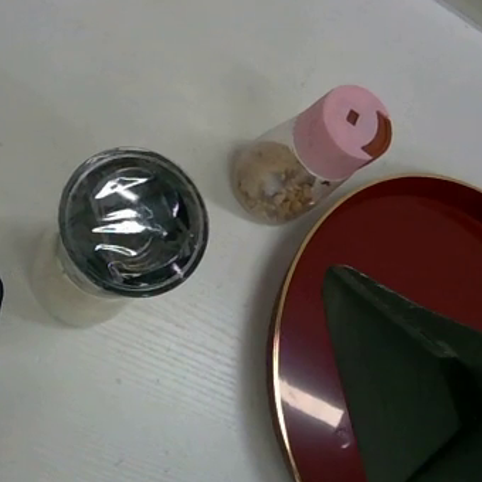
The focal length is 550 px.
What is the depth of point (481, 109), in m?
0.51
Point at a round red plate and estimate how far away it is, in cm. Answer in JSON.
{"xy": [431, 237], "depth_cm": 44.1}
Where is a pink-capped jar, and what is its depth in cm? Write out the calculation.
Pixel: (287, 173)
Endpoints: (240, 203), (385, 106)
Apparent span = √((385 - 240)² + (203 - 106)²) = 174 px
True span ≈ 11.5 cm
Distance = focal length · true span / apparent span = 550 · 11.5 / 174 = 36.4 cm
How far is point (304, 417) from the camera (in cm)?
36.1
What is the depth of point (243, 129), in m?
0.41
